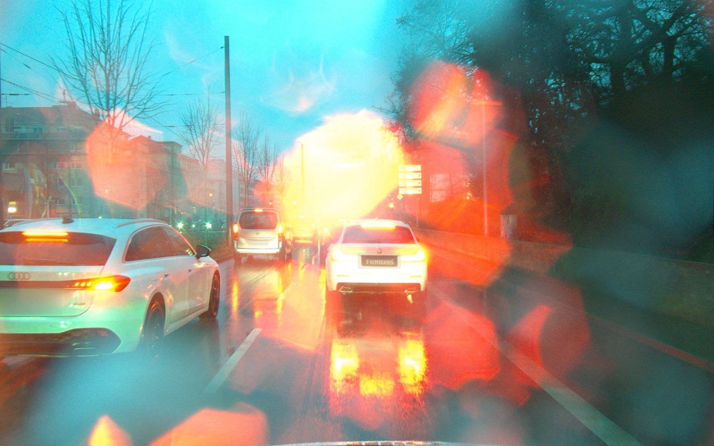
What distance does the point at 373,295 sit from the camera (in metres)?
9.97

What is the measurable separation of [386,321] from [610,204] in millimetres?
6135

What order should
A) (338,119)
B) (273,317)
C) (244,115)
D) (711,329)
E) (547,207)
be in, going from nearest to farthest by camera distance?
(711,329) → (547,207) → (273,317) → (244,115) → (338,119)

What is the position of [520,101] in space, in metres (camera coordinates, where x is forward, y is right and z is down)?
(19.36, 5.09, -3.63)

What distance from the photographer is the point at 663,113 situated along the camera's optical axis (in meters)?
9.89

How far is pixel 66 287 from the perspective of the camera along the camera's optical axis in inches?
200

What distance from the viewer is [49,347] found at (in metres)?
5.00

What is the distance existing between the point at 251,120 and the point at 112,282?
1208 inches

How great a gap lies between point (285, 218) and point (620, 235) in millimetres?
11064

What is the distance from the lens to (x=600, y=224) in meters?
13.3

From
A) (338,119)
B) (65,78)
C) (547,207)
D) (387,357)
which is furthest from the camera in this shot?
(338,119)

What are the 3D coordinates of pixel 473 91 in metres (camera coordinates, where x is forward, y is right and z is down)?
(25.06, 4.62, -5.09)

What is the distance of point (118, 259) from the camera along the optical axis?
5590mm

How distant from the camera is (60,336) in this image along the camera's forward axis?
498 centimetres

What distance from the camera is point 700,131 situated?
942 cm

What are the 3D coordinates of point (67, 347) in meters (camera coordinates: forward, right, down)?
(4.90, -2.41, 1.00)

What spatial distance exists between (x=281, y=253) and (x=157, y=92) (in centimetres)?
705

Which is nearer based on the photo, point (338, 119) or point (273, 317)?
point (273, 317)

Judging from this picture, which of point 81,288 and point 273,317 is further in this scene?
point 273,317

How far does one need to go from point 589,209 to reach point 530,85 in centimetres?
788

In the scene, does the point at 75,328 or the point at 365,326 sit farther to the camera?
the point at 365,326

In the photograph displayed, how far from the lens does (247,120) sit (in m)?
35.0

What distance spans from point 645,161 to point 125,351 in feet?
32.4
